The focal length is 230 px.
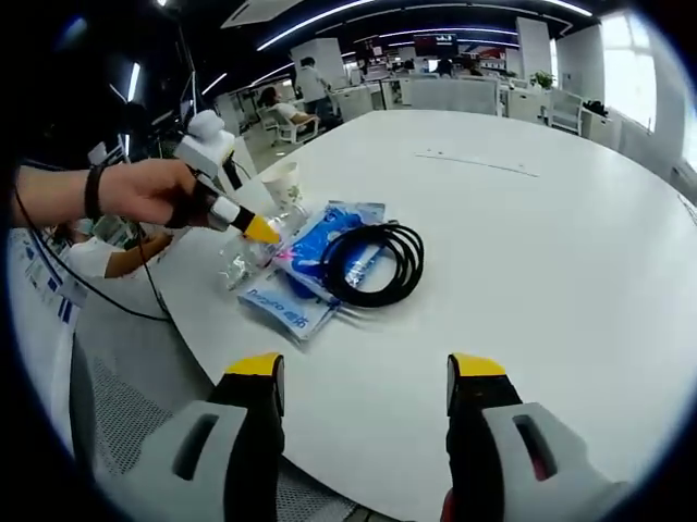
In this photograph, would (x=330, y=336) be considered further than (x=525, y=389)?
Yes

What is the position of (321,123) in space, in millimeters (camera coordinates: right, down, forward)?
(-523, -1899, 2912)

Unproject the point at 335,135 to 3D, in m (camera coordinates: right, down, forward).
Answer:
(-0.082, -0.445, 0.774)

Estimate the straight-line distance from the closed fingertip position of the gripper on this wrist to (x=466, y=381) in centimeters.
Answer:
6.2

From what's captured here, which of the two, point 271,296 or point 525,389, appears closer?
point 525,389

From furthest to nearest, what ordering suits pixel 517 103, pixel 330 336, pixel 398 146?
pixel 517 103 → pixel 398 146 → pixel 330 336

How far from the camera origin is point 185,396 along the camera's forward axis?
0.183 meters

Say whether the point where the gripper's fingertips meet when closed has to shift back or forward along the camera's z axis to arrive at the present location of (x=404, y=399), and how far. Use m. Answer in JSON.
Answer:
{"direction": "forward", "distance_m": 0.034}

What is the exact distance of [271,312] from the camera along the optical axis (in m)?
0.225

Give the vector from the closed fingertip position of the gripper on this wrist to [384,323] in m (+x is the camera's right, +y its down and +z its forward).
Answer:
(0.015, 0.013, 0.092)

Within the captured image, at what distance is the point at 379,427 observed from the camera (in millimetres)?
148

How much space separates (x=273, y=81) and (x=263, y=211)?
5.699m

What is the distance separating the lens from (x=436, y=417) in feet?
0.472

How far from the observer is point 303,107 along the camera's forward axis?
3091 millimetres

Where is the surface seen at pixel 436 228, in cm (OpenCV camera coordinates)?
(10.6, -3.5, 30.0)

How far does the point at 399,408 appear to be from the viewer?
157mm

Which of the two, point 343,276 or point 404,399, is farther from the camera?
point 343,276

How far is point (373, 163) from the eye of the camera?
497 millimetres

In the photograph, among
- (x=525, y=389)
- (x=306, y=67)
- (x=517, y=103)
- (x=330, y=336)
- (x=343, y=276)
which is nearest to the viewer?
(x=525, y=389)

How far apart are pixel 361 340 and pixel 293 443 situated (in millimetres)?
121

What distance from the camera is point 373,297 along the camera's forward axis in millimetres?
227

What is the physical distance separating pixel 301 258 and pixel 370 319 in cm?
11.9

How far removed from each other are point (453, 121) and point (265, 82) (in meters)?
5.550

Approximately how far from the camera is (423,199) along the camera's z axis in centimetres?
35.6

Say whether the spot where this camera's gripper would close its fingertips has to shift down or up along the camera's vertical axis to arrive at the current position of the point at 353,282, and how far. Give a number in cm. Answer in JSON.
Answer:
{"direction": "up", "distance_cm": 2.5}

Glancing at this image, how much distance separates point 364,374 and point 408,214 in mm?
233

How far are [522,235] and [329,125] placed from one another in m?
3.371
